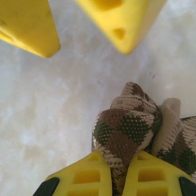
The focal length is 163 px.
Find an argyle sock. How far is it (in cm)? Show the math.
Location: (125, 129)
Opposite edges: (95, 122), (142, 149)
Span in the image = sqrt((142 - 95)^2 + (149 - 122)^2) = 54 px
Real span ≈ 2.8 cm
Depth = focal length * real span / span in the image = 163 * 2.8 / 54 = 8.5 cm
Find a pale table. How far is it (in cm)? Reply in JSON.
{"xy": [30, 122], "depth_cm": 13.7}
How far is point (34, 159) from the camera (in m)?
0.126
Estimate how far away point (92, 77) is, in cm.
14.4
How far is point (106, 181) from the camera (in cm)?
6.0
